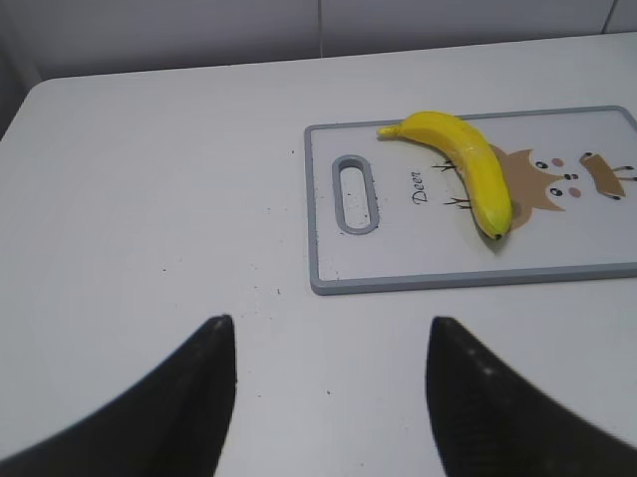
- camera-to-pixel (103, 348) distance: 393 millimetres.
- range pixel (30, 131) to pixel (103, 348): 328 millimetres.
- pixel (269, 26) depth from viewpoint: 664 millimetres.
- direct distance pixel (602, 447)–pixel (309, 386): 310 millimetres.
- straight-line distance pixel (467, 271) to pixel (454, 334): 325 millimetres.
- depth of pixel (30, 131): 578 millimetres.
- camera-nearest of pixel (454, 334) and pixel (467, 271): Pixel (454, 334).
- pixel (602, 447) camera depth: 69 millimetres.
